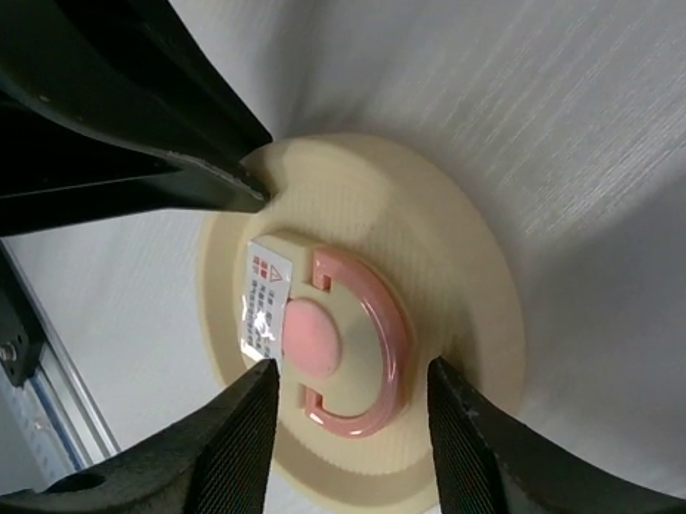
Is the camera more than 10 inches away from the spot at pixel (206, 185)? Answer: no
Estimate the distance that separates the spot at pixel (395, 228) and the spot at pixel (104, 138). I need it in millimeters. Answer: about 68 millimeters
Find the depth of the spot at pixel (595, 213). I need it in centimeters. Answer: about 12.4 centimeters
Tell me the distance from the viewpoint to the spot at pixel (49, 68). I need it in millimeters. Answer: about 97 millimeters
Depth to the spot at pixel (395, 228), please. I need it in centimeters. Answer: about 14.5 centimeters
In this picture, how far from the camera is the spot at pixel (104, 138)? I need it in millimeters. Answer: about 112 millimeters
